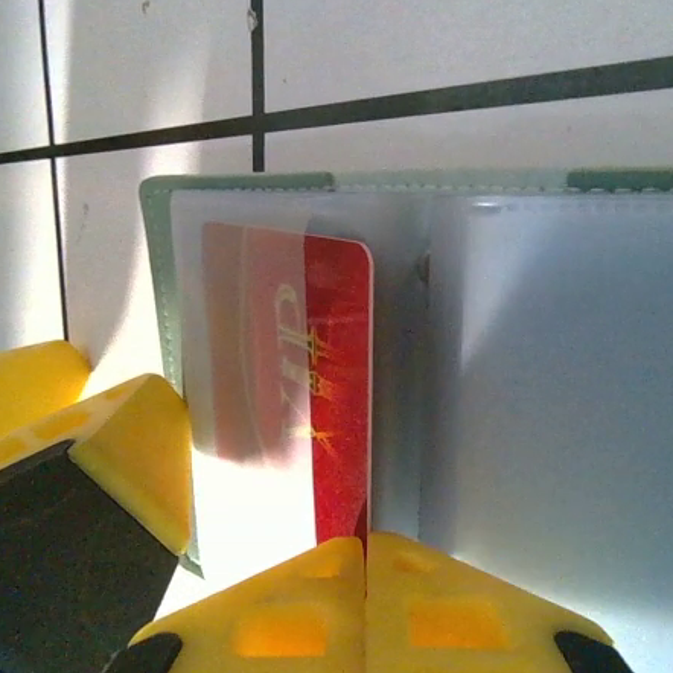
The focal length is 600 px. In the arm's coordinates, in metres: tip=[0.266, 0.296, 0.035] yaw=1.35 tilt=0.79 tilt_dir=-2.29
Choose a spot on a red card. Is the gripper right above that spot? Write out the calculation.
Red card: pixel (338, 401)
Spot straight below the gripper: (425, 533)
Gap right in the picture ~ -0.011 m
Gap up in the picture ~ 0.024 m
Picture right, in the arm's axes = (cos(yaw), sin(yaw)) = (cos(1.35), sin(1.35)) = (0.219, 0.976)
Picture up, in the arm's axes = (-sin(yaw), cos(yaw)) = (-0.976, 0.219)
Move = gap right * picture right + gap up * picture up = -0.011 * (0.219, 0.976) + 0.024 * (-0.976, 0.219) = (-0.026, -0.005) m
Goal = tip + move = (0.266, 0.296) + (-0.026, -0.005) = (0.240, 0.291) m
Distance to move = sqrt((-0.026)**2 + (-0.005)**2) = 0.026 m
Lined up (within 0.02 m)? 0.026 >= 0.02, so no
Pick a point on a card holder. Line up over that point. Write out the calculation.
Card holder: pixel (623, 372)
Spot straight below the gripper: (425, 533)
Gap right in the picture ~ 0.033 m
Gap up in the picture ~ 0.032 m
Picture right, in the arm's axes = (cos(yaw), sin(yaw)) = (cos(1.35), sin(1.35)) = (0.219, 0.976)
Picture up, in the arm's axes = (-sin(yaw), cos(yaw)) = (-0.976, 0.219)
Move = gap right * picture right + gap up * picture up = 0.033 * (0.219, 0.976) + 0.032 * (-0.976, 0.219) = (-0.024, 0.039) m
Goal = tip + move = (0.266, 0.296) + (-0.024, 0.039) = (0.242, 0.335) m
Distance to move = sqrt((-0.024)**2 + 0.039**2) = 0.046 m
Lined up before the move (within 0.02 m)? 0.046 >= 0.02, so no
